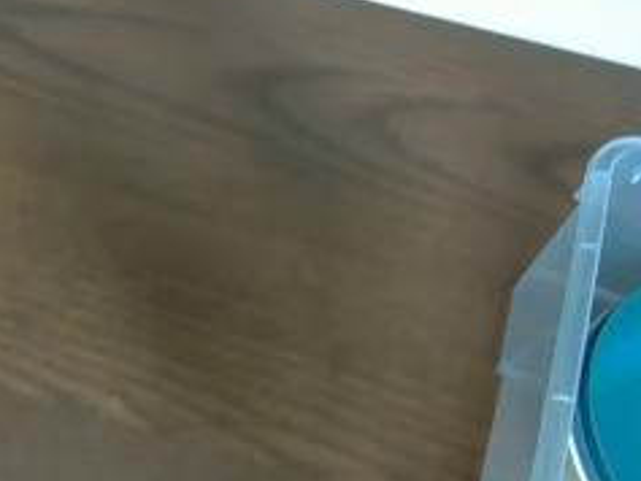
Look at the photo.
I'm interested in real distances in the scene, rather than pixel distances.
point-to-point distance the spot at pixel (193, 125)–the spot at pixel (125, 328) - 15.4 cm.
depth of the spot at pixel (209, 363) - 52.6 cm.
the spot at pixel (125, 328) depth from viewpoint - 52.2 cm.
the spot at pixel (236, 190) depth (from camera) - 58.1 cm.
